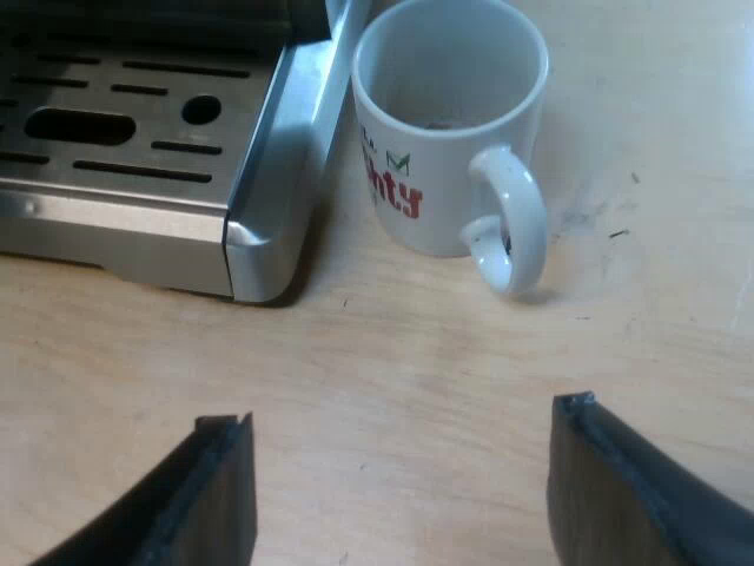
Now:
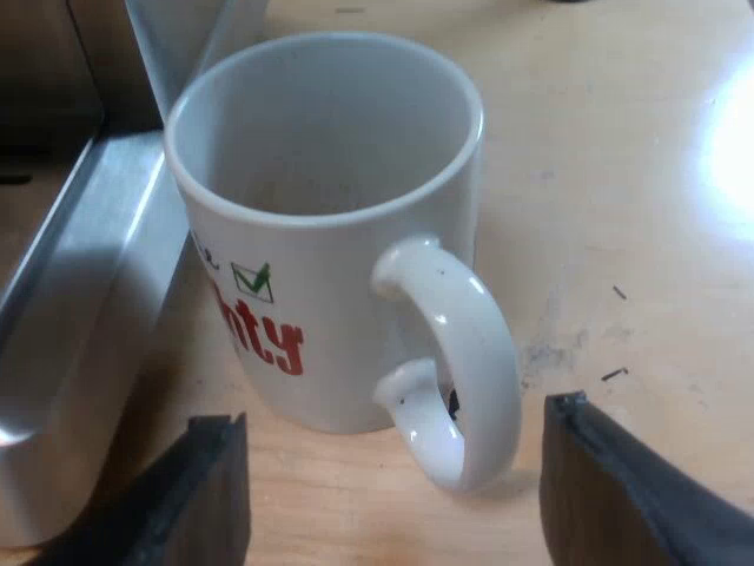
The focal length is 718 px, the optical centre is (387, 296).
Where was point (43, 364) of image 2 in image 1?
[272, 200]
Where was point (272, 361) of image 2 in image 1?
[400, 208]
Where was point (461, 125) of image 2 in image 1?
[534, 69]
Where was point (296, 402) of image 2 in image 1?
[410, 235]
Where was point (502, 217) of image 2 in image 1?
[562, 113]
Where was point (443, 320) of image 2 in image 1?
[507, 196]
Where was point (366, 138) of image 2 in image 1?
[471, 62]
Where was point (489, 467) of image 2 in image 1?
[524, 281]
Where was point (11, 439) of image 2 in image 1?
[257, 242]
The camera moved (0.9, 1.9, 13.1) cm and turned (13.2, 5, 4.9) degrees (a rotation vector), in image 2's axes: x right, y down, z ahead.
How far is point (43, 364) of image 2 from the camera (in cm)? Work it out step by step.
Match in image 1: (272, 200)
Lens distortion: small
Corrected for the turn = (272, 200) rotated by (-13.2, -5, -4.9) degrees = (206, 379)
Shift in x = 206 - 43 = 163 px
Pixels from centre = 206 - 387 = -181 px
Depth = (focal length · move right - pixels from centre · move ahead) / shift = (718 · 0.9 - (-181) · 13.1) / 163 = (646.2 - (-2371.1)) / 163 = 3017.3 / 163 = 18.5 cm
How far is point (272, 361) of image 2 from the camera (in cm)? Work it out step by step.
Match in image 1: (400, 208)
Lens distortion: small
Corrected for the turn = (400, 208) rotated by (-13.2, -5, -4.9) degrees = (337, 376)
Shift in x = 337 - 272 = 65 px
Pixels from centre = 337 - 387 = -50 px
Depth = (focal length · move right - pixels from centre · move ahead) / shift = (718 · 0.9 - (-50) · 13.1) / 65 = (646.2 - (-655)) / 65 = 1301.2 / 65 = 20.0 cm
